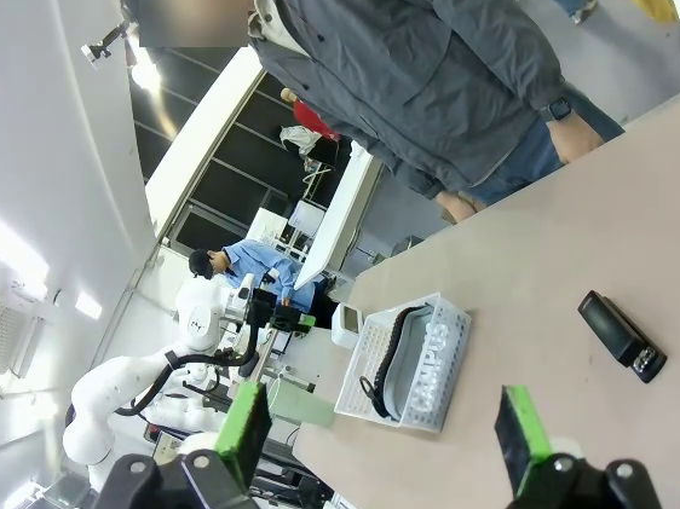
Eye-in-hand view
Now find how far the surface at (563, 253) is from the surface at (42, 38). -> 266 centimetres
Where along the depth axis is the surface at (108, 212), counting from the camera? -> 427 centimetres
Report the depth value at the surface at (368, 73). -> 67 centimetres
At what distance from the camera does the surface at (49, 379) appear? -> 398 centimetres
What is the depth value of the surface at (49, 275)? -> 331 centimetres
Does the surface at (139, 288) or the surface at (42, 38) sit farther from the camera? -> the surface at (139, 288)
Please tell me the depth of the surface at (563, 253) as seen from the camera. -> 57 centimetres
